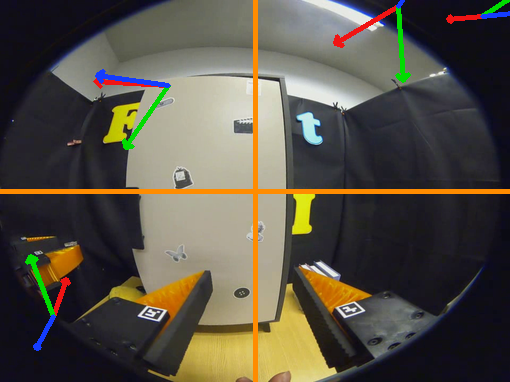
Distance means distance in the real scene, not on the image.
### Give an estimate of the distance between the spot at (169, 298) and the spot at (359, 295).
approximately 12.2 cm

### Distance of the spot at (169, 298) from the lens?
approximately 7.9 cm

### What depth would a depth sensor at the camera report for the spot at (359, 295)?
approximately 7.3 cm

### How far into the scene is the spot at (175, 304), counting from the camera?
approximately 7.5 cm

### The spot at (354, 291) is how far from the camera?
approximately 7.9 cm

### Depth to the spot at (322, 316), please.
approximately 6.2 cm

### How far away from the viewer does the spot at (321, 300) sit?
approximately 8.0 cm

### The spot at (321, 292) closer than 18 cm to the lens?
yes

